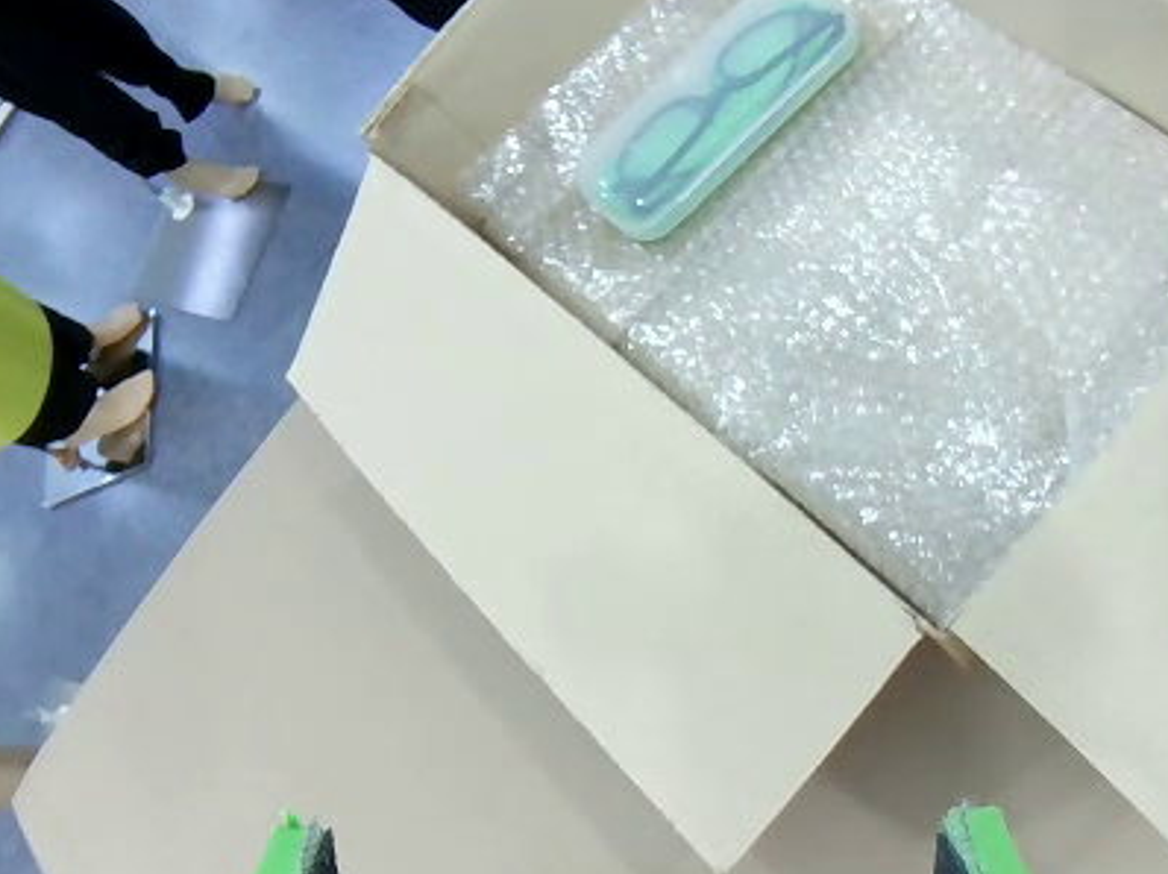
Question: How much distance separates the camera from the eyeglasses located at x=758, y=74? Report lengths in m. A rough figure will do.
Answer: It's about 0.48 m away.

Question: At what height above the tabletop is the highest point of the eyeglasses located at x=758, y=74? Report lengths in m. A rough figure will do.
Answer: It reaches 0.04 m.

